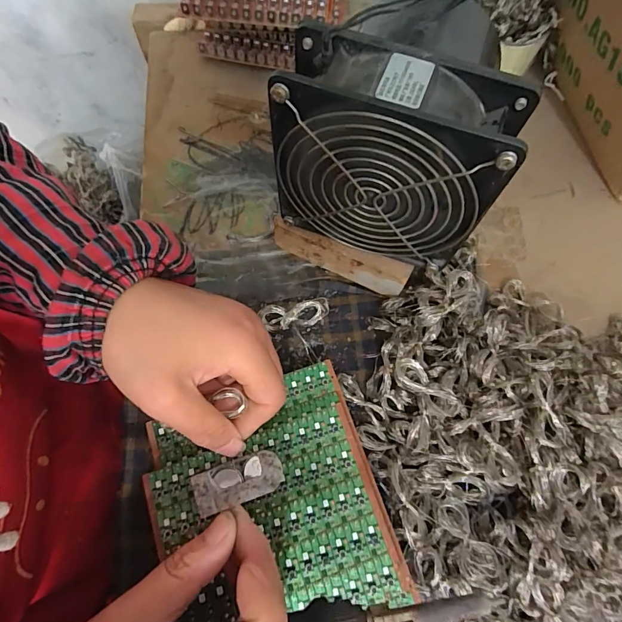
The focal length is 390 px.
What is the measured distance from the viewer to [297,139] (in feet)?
0.661

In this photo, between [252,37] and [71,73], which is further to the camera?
[71,73]

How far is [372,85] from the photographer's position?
17.6cm

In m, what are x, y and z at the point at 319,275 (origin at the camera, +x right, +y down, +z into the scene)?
(0.006, -0.028, 0.312)

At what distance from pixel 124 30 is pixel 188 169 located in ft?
1.041

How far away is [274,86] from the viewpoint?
0.176 metres

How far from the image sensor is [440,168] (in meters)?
0.182

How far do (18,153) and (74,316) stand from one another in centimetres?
15.9

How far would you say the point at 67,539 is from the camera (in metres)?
0.268

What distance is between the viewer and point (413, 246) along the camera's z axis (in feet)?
0.819

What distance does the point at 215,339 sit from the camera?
7.77 inches

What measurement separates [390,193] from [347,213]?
3.7 centimetres

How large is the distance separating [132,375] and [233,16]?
30.2 cm

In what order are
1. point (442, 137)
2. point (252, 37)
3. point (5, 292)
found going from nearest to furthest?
point (442, 137) < point (5, 292) < point (252, 37)

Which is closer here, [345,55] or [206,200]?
[345,55]

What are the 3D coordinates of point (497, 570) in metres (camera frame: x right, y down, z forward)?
(0.105, 0.147, 0.220)

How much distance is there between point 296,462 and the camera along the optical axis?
0.774 ft

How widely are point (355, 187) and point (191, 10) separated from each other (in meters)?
0.239

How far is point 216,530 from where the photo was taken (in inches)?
7.06

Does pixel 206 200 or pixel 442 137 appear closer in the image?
pixel 442 137

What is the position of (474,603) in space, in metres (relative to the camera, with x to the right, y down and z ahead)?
(0.068, 0.121, 0.162)

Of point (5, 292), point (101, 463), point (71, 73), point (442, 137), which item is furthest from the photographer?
point (71, 73)

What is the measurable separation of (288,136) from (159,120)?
225 mm
